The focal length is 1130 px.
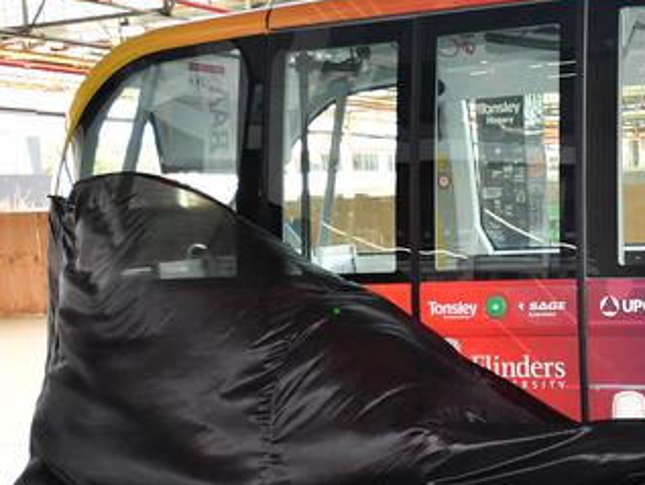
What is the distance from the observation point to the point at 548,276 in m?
4.79

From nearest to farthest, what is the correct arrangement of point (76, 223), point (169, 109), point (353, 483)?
point (353, 483) < point (76, 223) < point (169, 109)

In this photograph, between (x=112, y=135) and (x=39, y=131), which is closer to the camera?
(x=112, y=135)

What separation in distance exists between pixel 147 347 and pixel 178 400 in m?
0.25

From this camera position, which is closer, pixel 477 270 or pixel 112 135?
pixel 477 270

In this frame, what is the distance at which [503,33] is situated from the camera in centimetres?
505

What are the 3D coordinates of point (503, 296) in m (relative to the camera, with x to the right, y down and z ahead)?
(0.79, 0.24, 4.89)

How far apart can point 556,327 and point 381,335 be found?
935 mm

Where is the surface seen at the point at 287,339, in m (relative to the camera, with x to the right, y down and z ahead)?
(-0.12, 0.35, 4.15)

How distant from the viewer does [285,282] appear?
439cm

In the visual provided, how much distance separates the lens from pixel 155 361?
4.27 metres

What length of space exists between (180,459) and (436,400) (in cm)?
95

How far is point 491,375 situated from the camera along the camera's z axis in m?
4.35

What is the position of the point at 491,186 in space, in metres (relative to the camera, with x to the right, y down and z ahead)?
(0.76, -0.25, 5.06)

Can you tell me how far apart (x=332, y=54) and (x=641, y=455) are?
2.71 m

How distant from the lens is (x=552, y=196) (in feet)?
15.9

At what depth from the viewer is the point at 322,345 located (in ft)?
13.6

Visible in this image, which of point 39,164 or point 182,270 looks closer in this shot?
point 182,270

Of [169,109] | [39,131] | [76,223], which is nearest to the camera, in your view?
[76,223]

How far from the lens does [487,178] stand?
16.7 feet

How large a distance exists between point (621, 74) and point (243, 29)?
1962 mm

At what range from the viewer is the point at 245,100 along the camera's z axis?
18.8 feet

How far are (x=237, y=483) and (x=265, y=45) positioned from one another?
96.2 inches
